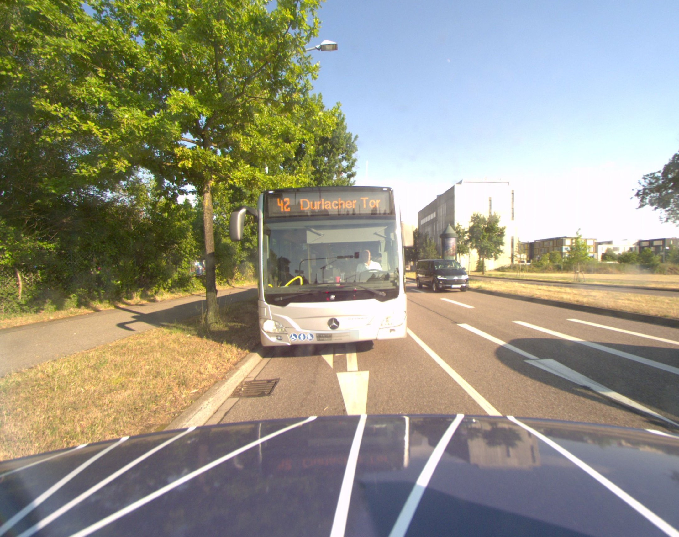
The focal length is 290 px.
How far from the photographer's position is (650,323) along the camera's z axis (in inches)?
247

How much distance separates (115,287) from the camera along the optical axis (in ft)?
35.5

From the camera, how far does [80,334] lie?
7.10 metres

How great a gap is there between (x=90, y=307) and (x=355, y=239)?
9698mm

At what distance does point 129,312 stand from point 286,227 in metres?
8.36

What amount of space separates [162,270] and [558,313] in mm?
15505

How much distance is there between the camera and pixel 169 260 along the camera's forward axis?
12969mm

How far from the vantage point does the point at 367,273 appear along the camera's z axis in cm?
568

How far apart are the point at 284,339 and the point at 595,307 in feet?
32.9

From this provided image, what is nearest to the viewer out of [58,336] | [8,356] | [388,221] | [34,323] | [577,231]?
[388,221]

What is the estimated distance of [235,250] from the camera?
4.25m

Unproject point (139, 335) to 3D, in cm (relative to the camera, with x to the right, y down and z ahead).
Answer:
(-458, 156, 708)

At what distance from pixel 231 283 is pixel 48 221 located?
1178cm

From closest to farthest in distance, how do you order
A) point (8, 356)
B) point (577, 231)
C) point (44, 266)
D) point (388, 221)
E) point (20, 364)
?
point (388, 221)
point (20, 364)
point (8, 356)
point (44, 266)
point (577, 231)

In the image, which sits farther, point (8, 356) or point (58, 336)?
point (58, 336)

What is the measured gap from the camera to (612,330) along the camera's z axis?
20.7 feet

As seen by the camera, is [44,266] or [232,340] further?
[44,266]

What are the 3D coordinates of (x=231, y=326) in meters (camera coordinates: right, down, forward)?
(-2.79, 1.54, 7.86)

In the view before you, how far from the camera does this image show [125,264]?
11372 millimetres

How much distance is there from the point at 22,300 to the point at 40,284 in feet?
2.08

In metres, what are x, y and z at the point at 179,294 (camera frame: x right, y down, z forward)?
(-7.17, 1.17, 13.80)

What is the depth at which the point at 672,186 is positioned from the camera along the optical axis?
16.4 m

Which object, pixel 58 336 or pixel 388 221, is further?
pixel 58 336
